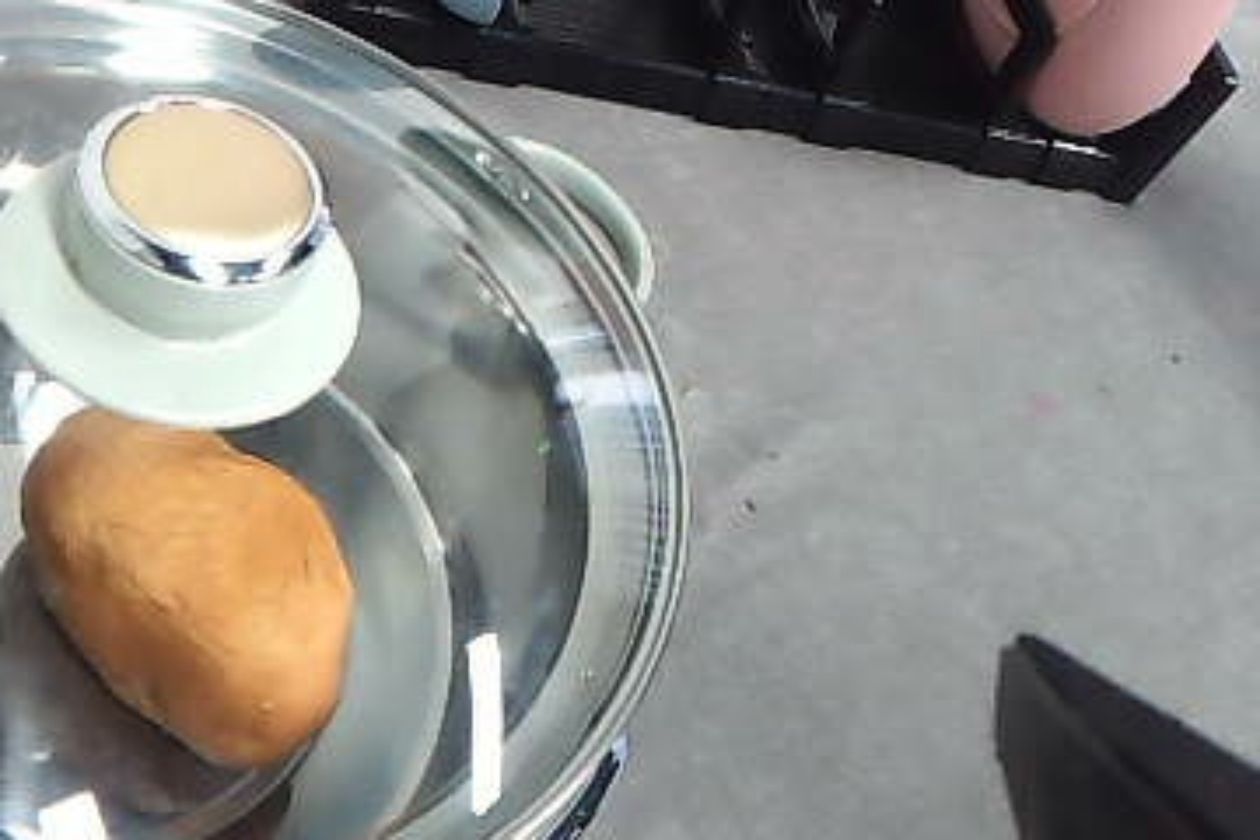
Prompt: In the real world, how long is the potato near (190, 561)?
Response: around 87 millimetres

Prompt: More than 90 millimetres wide: is that true of the potato near (190, 561)? Answer yes or no.
Response: no

